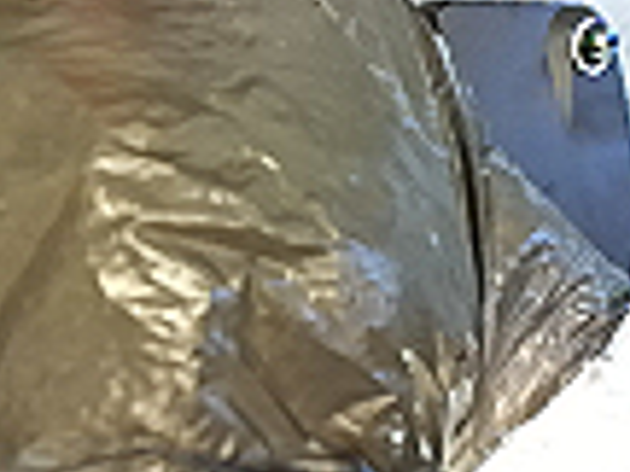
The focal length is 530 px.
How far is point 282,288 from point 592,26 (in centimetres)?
57.1

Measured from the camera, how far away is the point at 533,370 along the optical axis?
0.498ft

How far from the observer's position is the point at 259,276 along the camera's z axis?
12.5 cm

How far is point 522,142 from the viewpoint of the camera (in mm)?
538

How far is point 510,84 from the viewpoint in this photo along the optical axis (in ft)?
1.770

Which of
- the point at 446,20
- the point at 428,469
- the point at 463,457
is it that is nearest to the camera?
the point at 428,469

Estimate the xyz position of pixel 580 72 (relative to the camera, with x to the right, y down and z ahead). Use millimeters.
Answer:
(278, -171, 567)

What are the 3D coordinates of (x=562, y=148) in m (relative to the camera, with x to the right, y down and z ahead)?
(0.256, -0.090, 0.556)

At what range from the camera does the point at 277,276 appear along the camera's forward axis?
0.410ft

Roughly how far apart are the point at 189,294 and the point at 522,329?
0.094m

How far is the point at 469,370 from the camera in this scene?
13.8 cm

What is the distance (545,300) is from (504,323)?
0.016 m

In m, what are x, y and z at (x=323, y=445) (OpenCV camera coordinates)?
(0.002, 0.047, 0.117)

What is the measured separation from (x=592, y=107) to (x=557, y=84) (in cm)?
5.0

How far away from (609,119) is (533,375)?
52.5 centimetres

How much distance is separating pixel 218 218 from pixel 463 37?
47.1 centimetres

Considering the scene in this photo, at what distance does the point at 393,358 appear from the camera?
12.4 cm

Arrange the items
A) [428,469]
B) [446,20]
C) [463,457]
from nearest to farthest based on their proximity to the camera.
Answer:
[428,469] < [463,457] < [446,20]

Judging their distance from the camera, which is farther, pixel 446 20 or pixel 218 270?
pixel 446 20

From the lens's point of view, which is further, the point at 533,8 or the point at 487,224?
the point at 533,8

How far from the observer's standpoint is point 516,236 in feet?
0.511

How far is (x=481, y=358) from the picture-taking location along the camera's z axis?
0.140m

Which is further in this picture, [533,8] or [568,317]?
[533,8]
